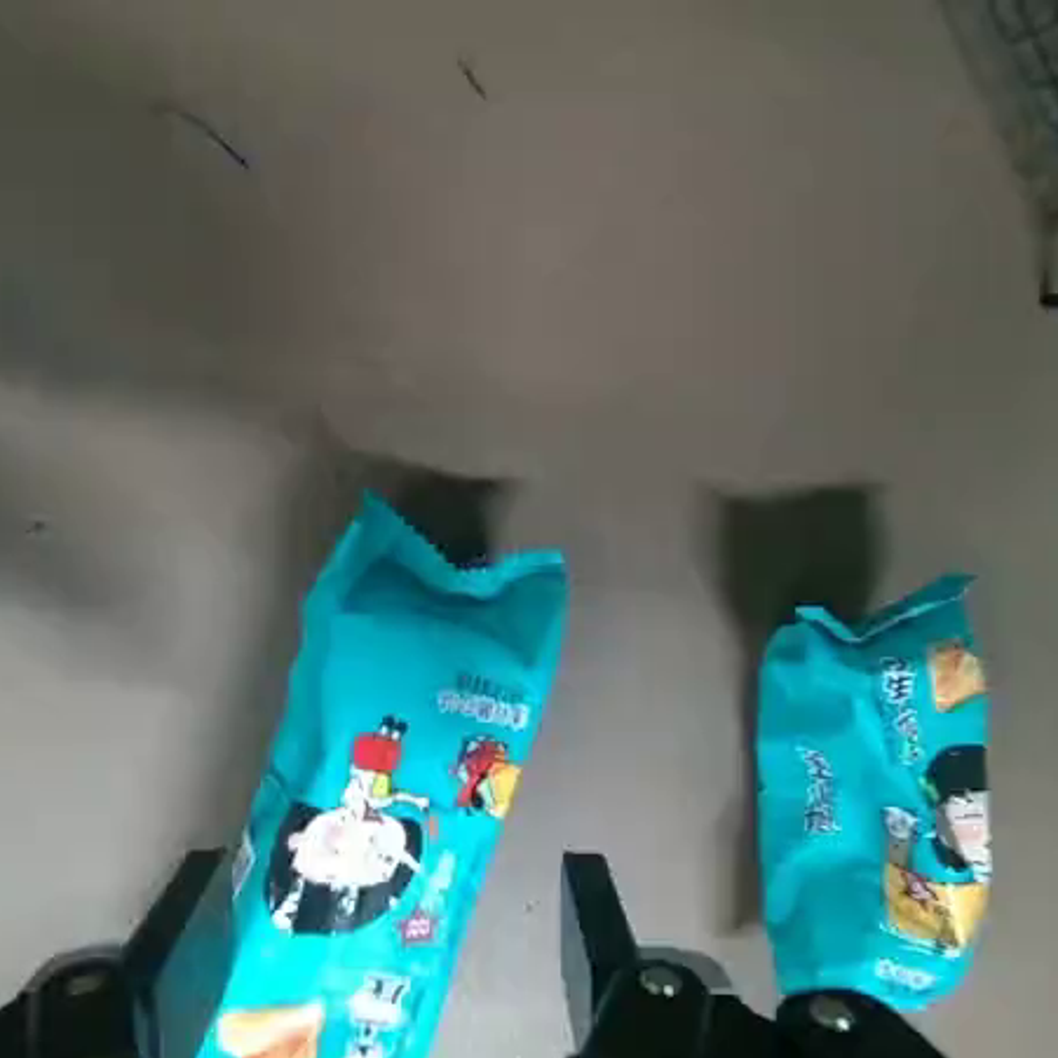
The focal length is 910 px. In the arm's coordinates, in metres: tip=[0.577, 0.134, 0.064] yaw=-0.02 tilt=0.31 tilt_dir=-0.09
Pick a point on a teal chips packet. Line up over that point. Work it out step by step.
Teal chips packet: at (390, 824)
Spot straight below the gripper: (385, 855)
Gap right in the image ≈ 0.002 m
Gap up in the image ≈ 0.005 m
Image right, in the arm's axes = (cos(yaw), sin(yaw)) = (cos(-0.02), sin(-0.02)) = (1.000, -0.020)
Image up, in the arm's axes = (-sin(yaw), cos(yaw)) = (0.020, 1.000)
Move = gap right × image right + gap up × image up = 0.002 × (1.000, -0.020) + 0.005 × (0.020, 1.000) = (0.002, 0.005) m
Target = tip + move = (0.577, 0.134) + (0.002, 0.005) = (0.579, 0.139) m
Distance to move = √(0.002² + 0.005²) = 0.005 m
Already lined up (within 0.02 m)? 0.005 < 0.02, so yes
